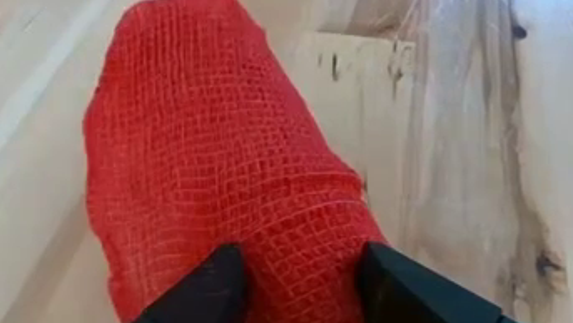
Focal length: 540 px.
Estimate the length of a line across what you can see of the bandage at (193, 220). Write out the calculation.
Physical size ≈ 6.2 cm
Edge pixels: (106, 254), (342, 162)
Size in the image = √((342 - 106)² + (254 - 162)²) = 253 px
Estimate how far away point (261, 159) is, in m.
0.122
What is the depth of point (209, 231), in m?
0.117
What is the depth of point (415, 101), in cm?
20.1
